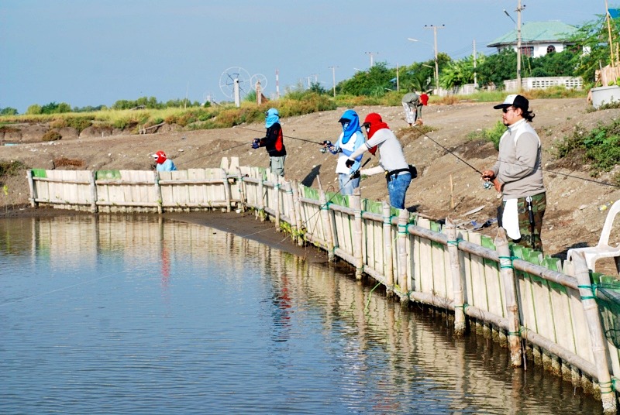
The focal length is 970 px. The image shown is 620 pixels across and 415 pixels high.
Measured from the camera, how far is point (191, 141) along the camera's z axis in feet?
102

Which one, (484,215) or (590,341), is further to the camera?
(484,215)

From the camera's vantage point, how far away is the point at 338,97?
169 ft

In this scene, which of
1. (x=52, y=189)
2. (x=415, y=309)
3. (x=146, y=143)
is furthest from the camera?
(x=146, y=143)

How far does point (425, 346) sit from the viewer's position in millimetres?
8797

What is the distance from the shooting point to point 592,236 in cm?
1147

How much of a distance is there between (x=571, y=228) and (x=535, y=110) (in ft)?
48.8

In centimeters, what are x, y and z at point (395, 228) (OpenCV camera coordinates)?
(93, 23, 1048)

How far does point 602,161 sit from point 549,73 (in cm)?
5282

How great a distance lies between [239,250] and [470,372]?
8364mm

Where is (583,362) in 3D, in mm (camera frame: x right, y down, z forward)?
(1881, 1067, 6660)

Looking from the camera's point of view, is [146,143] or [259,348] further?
[146,143]

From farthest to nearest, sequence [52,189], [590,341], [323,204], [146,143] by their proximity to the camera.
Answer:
[146,143], [52,189], [323,204], [590,341]

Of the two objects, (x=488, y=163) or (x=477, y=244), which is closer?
(x=477, y=244)

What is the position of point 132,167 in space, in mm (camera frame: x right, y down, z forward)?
(-5032, -1129, 27438)

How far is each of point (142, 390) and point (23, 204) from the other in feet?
61.5

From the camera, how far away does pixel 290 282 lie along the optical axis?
12508 mm

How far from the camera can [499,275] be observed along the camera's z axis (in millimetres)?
7992

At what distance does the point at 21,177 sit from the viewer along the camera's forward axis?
87.1 ft

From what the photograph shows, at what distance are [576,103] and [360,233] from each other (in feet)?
58.0

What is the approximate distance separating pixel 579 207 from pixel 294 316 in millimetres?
4570

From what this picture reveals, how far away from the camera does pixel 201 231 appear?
61.6ft

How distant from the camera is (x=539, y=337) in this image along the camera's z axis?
24.2 feet
